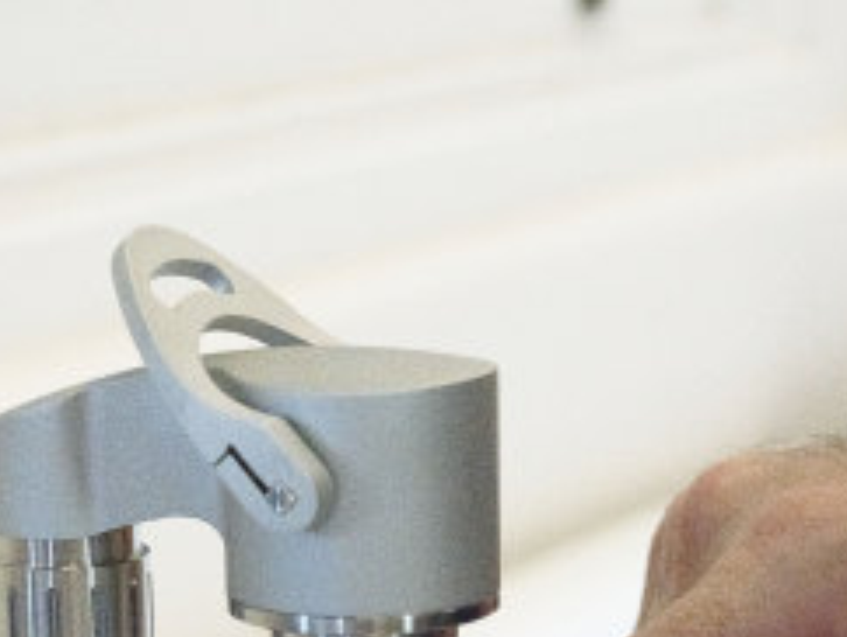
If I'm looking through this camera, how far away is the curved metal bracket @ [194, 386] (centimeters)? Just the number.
83.8
